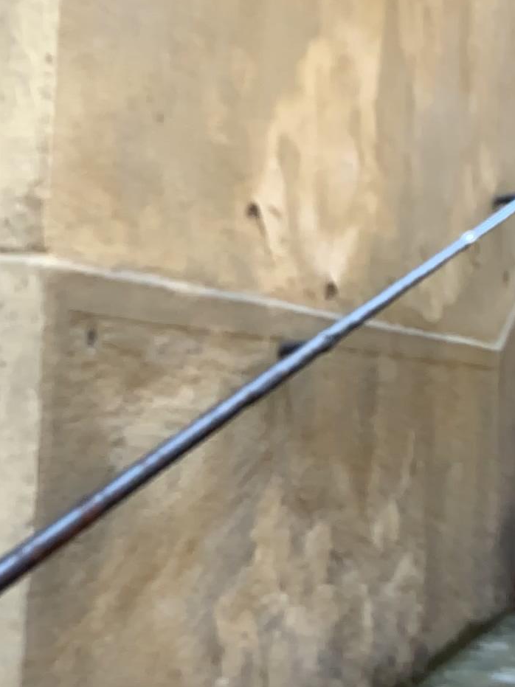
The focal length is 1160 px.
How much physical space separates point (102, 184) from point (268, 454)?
631 mm

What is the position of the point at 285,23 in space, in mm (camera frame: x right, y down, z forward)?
(49, -559, 2006)

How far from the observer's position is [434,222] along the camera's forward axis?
2.95m

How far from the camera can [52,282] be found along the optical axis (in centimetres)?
131

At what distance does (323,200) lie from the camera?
218 cm

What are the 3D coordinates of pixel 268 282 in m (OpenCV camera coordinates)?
(0.02, -0.10, 1.93)

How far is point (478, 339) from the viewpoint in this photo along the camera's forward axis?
335cm

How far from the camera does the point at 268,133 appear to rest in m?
1.93

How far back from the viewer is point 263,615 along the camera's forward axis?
1871 mm

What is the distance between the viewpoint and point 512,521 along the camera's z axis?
12.2 feet

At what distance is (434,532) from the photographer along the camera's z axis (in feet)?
9.47

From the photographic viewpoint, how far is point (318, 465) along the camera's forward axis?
211 cm

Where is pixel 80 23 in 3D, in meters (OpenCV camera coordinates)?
(-0.22, -0.39, 1.39)

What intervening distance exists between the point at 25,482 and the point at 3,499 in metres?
0.03
